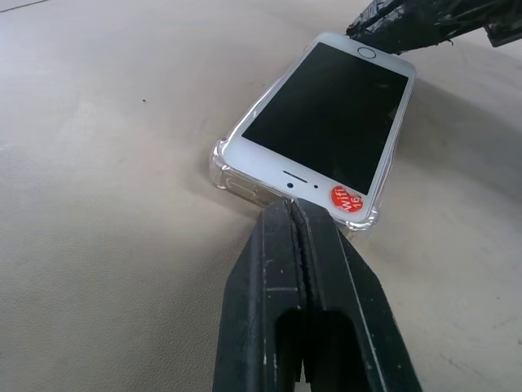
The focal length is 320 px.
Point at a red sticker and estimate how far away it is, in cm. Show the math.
Position in the image: (345, 198)
Endpoints: (330, 191), (359, 209)
Size in pixels = √((359 - 330)² + (209 - 191)²) = 34 px
Real size ≈ 1.1 cm
Depth = focal length · real size / size in pixels = 320 · 1.1 / 34 = 10.4 cm
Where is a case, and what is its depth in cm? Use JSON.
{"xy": [224, 175], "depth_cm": 10.6}
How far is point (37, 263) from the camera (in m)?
0.087
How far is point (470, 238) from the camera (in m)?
0.120
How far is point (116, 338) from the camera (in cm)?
7.9
